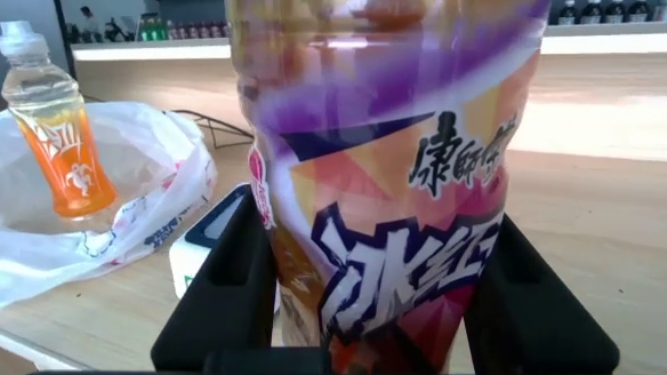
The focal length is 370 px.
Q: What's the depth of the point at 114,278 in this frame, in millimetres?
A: roughly 361 mm
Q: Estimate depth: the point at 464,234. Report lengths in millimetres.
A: roughly 75 mm
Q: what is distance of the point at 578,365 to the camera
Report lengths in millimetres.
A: roughly 64 mm
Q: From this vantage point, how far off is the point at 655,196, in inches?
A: roughly 16.2 in
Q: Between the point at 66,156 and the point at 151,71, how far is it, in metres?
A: roughly 0.397 m
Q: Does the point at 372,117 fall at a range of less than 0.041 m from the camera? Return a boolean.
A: false
